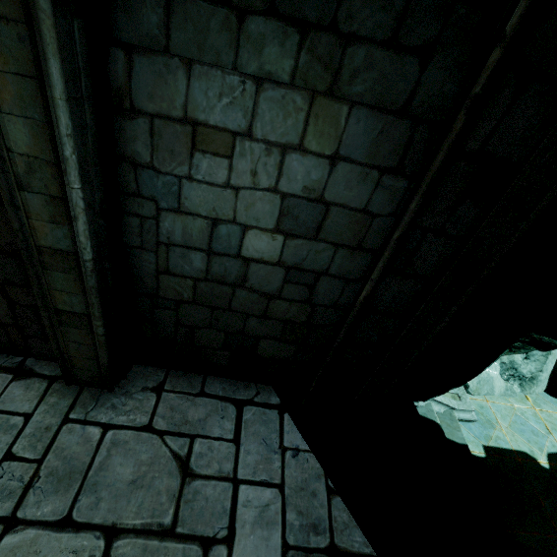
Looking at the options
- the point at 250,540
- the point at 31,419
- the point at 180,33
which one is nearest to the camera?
the point at 180,33

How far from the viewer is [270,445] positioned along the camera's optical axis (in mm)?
3387

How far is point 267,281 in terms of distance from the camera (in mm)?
2885

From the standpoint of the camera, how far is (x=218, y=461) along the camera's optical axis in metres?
3.16

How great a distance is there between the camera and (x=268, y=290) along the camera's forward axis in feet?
9.68

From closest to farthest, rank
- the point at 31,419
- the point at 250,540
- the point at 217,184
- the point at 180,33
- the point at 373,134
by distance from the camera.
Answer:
1. the point at 180,33
2. the point at 373,134
3. the point at 217,184
4. the point at 250,540
5. the point at 31,419

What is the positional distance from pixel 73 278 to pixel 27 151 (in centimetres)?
98

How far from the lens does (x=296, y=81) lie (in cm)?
192

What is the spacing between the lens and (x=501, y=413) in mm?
7718

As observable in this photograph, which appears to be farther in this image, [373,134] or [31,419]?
[31,419]

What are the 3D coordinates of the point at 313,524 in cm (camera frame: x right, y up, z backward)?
(32, -227, -295)

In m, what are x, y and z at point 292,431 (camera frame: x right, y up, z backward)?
(0.15, -1.72, -3.57)

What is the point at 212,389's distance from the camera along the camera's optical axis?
371 cm

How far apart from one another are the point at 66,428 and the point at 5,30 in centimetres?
319

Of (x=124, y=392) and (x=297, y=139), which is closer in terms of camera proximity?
(x=297, y=139)

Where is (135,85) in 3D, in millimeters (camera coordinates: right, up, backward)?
(-892, 1201, -1908)

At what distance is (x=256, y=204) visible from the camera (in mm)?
2403

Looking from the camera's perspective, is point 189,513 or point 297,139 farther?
point 189,513

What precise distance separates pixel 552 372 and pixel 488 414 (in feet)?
8.81

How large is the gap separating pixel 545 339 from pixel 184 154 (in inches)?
216

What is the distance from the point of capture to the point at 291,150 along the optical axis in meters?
2.16

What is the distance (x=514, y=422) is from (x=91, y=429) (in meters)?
8.83

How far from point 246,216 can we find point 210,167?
1.50 feet
